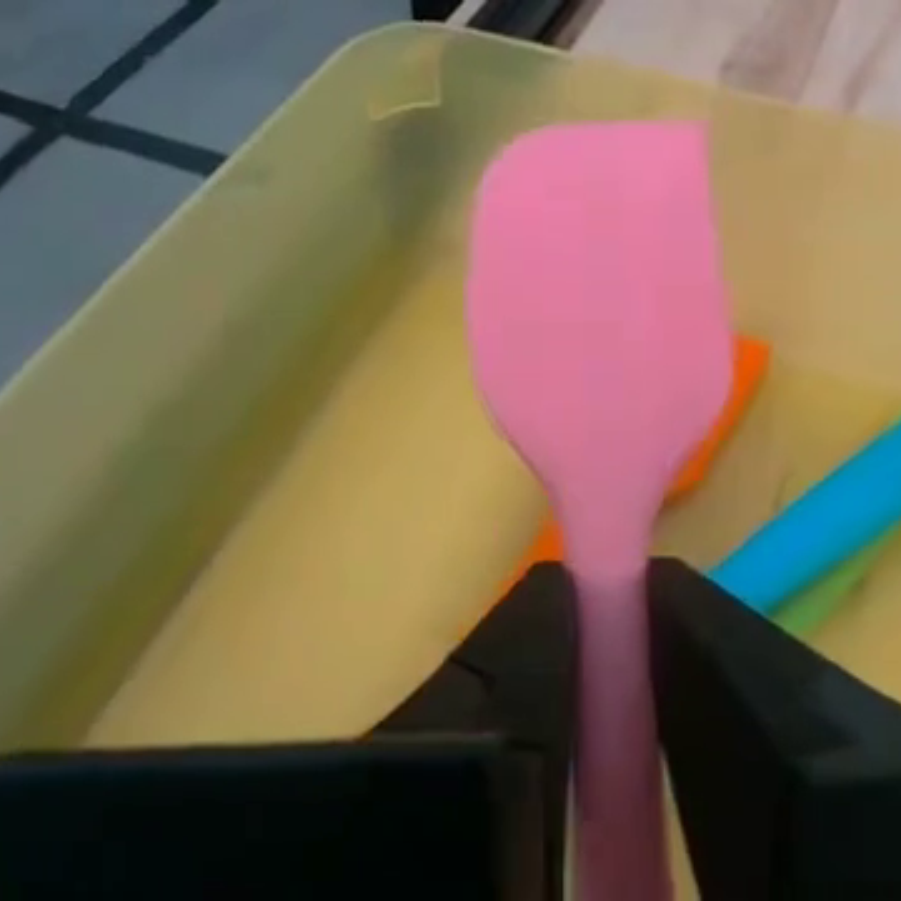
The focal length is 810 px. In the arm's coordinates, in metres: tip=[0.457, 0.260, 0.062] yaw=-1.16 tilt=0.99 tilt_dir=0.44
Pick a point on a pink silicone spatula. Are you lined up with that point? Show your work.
Pink silicone spatula: at (594, 354)
Going straight down, the gripper lands at: (624, 600)
Gap right in the picture ≈ -0.003 m
Gap up in the picture ≈ 0.018 m
Picture right, in the arm's axes = (cos(yaw), sin(yaw)) = (cos(-1.16), sin(-1.16)) = (0.399, -0.917)
Picture up, in the arm's axes = (-sin(yaw), cos(yaw)) = (0.917, 0.399)
Move = gap right × picture right + gap up × picture up = -0.003 × (0.399, -0.917) + 0.018 × (0.917, 0.399) = (0.015, 0.010) m
Target = tip + move = (0.457, 0.260) + (0.015, 0.010) = (0.472, 0.270) m
Length of the move = √(0.015² + 0.010²) = 0.018 m
Lined up (within 0.02 m)? 0.018 < 0.02, so yes
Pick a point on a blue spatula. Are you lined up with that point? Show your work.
Blue spatula: at (844, 504)
Going straight down, the gripper lands at: (624, 600)
Gap right in the picture ≈ 0.047 m
Gap up in the picture ≈ 0.038 m
Picture right, in the arm's axes = (cos(yaw), sin(yaw)) = (cos(-1.16), sin(-1.16)) = (0.399, -0.917)
Picture up, in the arm's axes = (-sin(yaw), cos(yaw)) = (0.917, 0.399)
Move = gap right × picture right + gap up × picture up = 0.047 × (0.399, -0.917) + 0.038 × (0.917, 0.399) = (0.054, -0.028) m
Target = tip + move = (0.457, 0.260) + (0.054, -0.028) = (0.511, 0.232) m
Length of the move = √(0.054² + (-0.028)²) = 0.061 m
Lined up (within 0.02 m)? 0.061 ≥ 0.02, so no
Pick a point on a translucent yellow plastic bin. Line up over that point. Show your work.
Translucent yellow plastic bin: at (121, 529)
Going straight down, the gripper lands at: (624, 600)
Gap right in the picture ≈ -0.098 m
Gap up in the picture ≈ 0.035 m
Picture right, in the arm's axes = (cos(yaw), sin(yaw)) = (cos(-1.16), sin(-1.16)) = (0.399, -0.917)
Picture up, in the arm's axes = (-sin(yaw), cos(yaw)) = (0.917, 0.399)
Move = gap right × picture right + gap up × picture up = -0.098 × (0.399, -0.917) + 0.035 × (0.917, 0.399) = (-0.007, 0.104) m
Target = tip + move = (0.457, 0.260) + (-0.007, 0.104) = (0.450, 0.364) m
Length of the move = √((-0.007)² + 0.104²) = 0.104 m
Lined up to begin with (within 0.02 m)? 0.104 ≥ 0.02, so no
